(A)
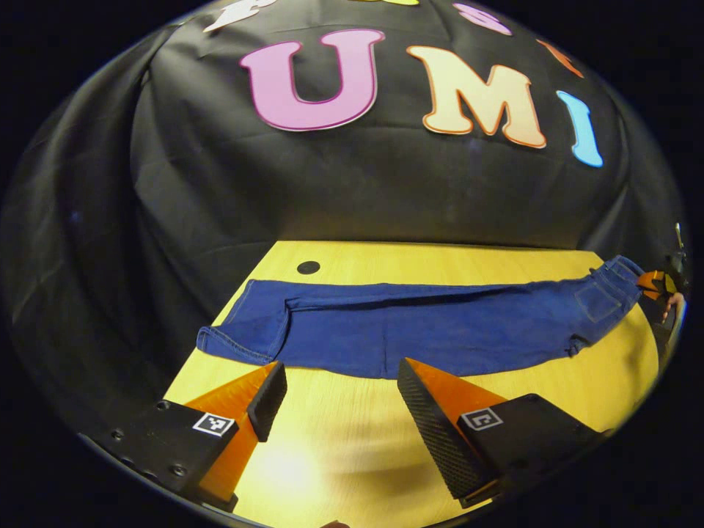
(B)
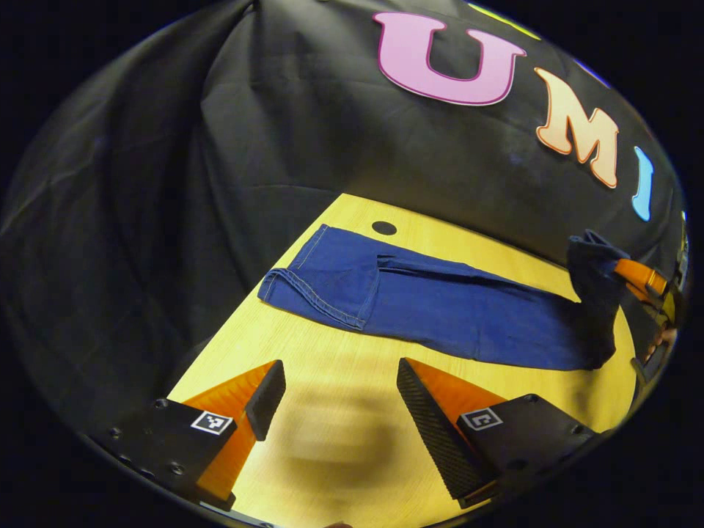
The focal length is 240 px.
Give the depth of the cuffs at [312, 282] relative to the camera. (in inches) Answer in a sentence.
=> The distance between the lens and the cuffs at [312, 282] is 12.6 inches.
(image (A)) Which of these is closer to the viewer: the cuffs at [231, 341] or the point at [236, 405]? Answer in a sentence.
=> Of the cuffs at [231, 341] and the point at [236, 405], the camera is closer to the point at [236, 405].
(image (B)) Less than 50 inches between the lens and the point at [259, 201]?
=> Yes
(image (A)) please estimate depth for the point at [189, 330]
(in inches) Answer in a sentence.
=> In camera coordinates, the point at [189, 330] has a depth of 24.6 inches.
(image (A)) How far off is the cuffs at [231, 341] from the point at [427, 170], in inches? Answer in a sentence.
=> Measured in 3D, the distance from the point at [427, 170] to the cuffs at [231, 341] is 20.1 inches.
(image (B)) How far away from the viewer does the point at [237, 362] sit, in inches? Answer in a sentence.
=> The depth of the point at [237, 362] is 8.4 inches.
